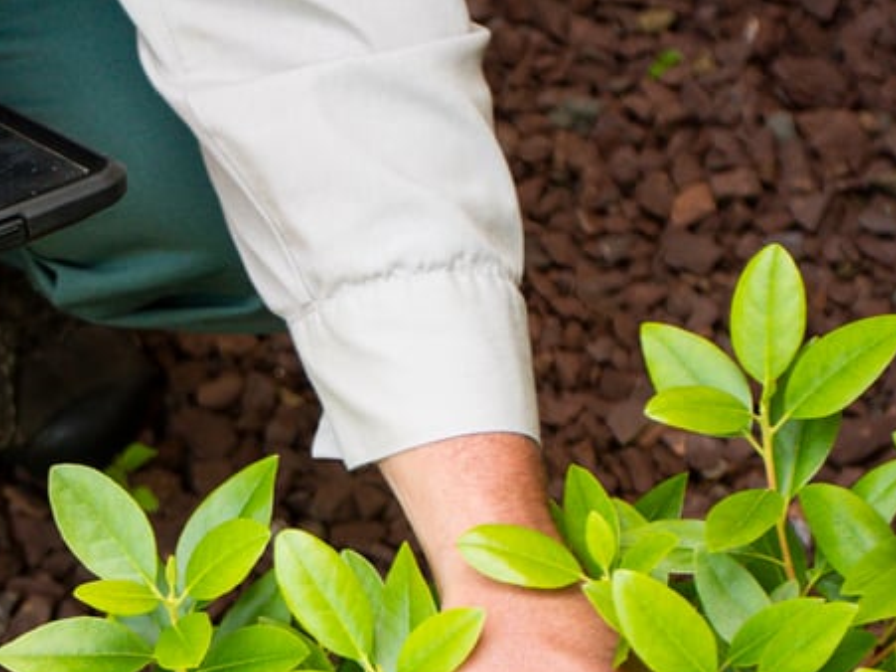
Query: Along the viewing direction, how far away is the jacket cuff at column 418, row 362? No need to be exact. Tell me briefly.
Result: Its depth is about 0.94 m.
